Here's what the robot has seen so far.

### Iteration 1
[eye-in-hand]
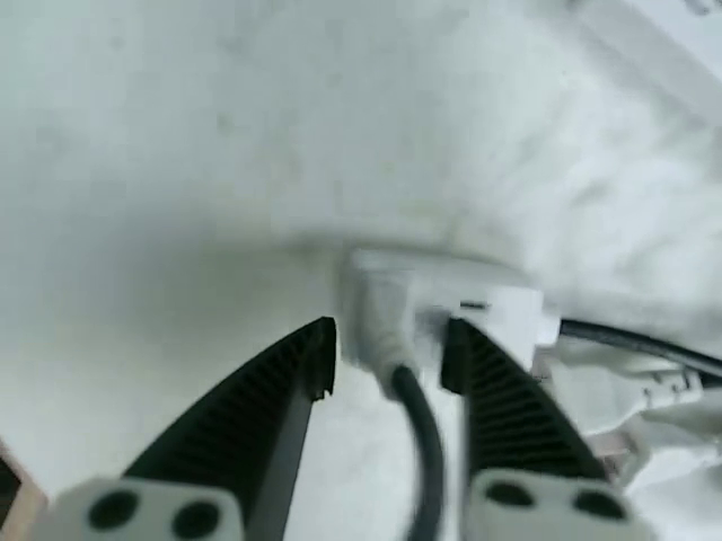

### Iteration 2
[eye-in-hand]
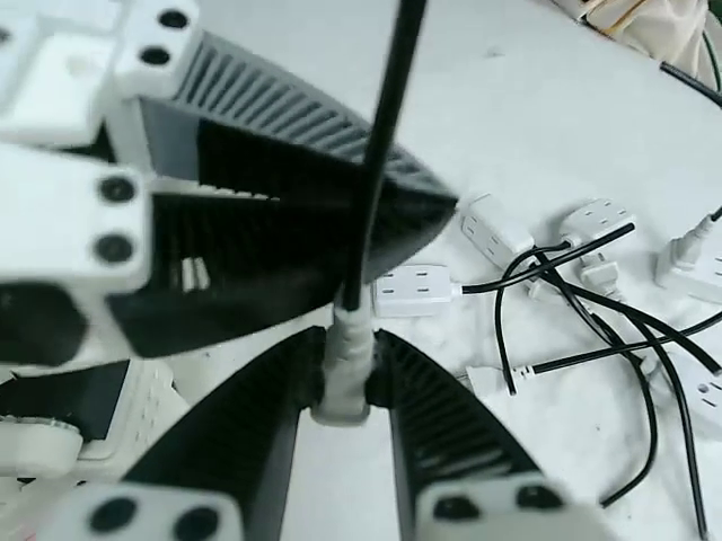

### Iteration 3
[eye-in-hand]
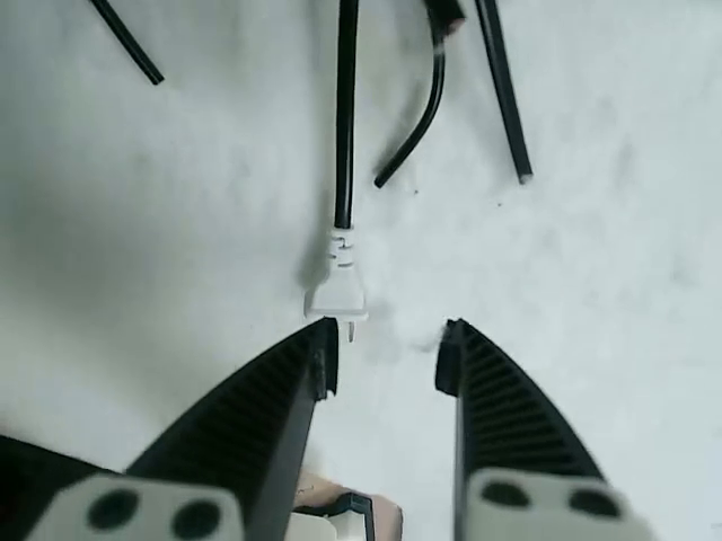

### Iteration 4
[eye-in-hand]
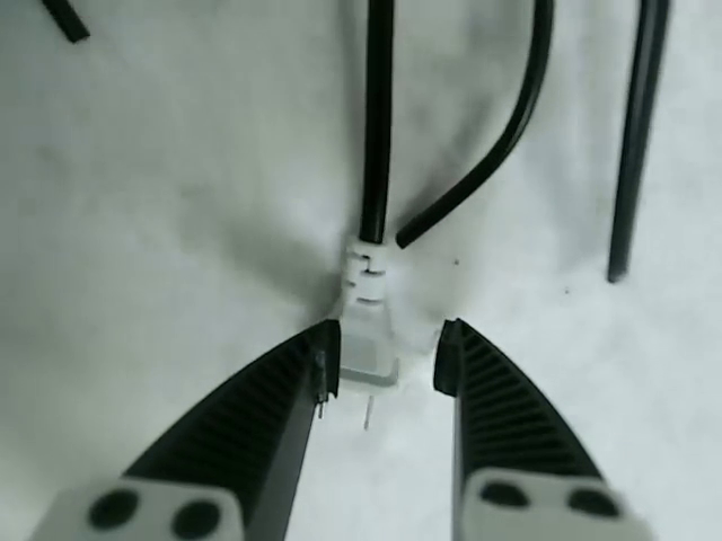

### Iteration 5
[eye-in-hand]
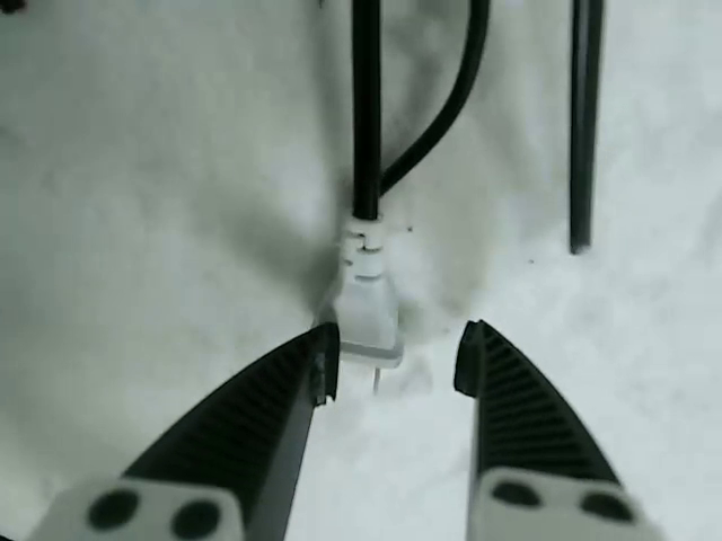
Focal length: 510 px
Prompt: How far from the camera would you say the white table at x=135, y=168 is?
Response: Estimated at 4in.

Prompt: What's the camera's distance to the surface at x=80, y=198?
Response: The camera is 4in from the surface at x=80, y=198.

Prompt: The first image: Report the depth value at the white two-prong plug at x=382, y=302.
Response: 5in or so.

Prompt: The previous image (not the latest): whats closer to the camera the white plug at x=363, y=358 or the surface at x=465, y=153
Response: Looks like the surface at x=465, y=153.

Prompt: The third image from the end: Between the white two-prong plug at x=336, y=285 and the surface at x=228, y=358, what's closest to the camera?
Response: The closer one is the white two-prong plug at x=336, y=285.

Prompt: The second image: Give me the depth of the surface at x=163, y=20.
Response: That's 4in.

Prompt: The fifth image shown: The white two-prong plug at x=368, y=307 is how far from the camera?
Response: I'd estimate 5in.

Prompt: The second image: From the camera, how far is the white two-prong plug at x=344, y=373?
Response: I'd estimate 5in.

